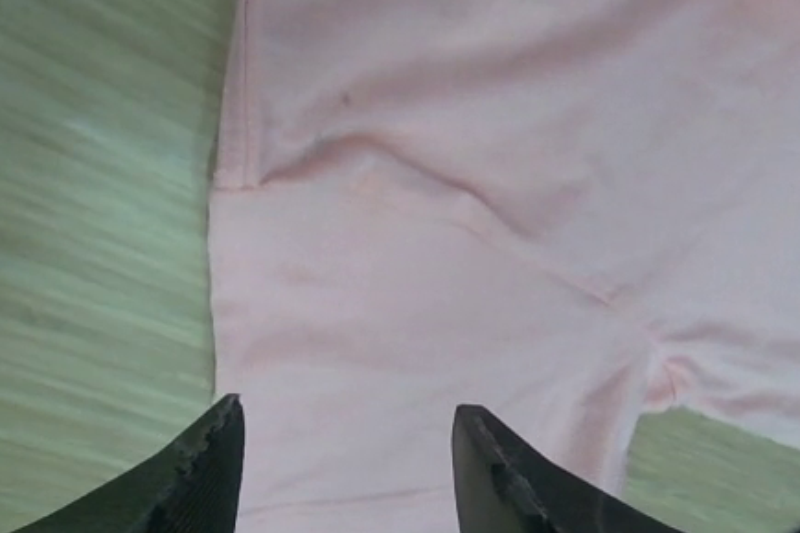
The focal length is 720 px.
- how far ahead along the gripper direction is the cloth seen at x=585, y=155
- around 107 mm
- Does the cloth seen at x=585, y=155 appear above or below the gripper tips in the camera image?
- above
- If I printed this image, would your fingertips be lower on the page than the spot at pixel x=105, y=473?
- no
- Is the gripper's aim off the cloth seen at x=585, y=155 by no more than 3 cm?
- no
